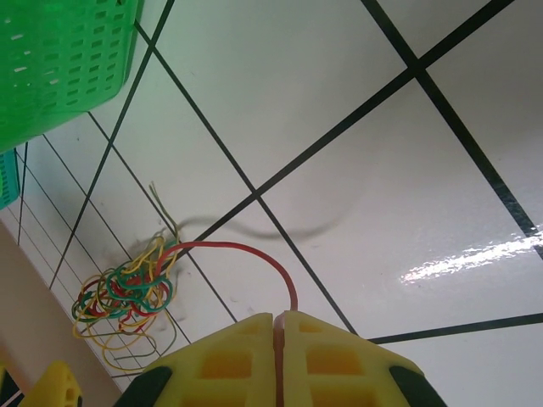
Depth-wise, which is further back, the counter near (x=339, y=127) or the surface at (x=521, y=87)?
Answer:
The more distant is the counter near (x=339, y=127).
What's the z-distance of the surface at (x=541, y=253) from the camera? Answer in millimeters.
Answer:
It's roughly 113 mm from the lens.
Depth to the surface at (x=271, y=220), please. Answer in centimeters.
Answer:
18.5 cm.
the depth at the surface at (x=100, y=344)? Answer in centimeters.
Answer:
I'd say 55.4 cm.
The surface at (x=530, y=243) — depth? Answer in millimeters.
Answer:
113 mm.
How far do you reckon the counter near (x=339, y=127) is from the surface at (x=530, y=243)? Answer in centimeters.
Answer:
Looks like 7.9 cm.
